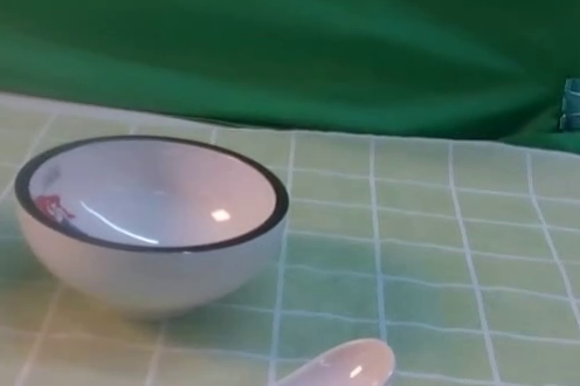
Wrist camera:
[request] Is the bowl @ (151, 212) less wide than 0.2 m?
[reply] Yep.
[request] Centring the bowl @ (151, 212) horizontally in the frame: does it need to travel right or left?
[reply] right
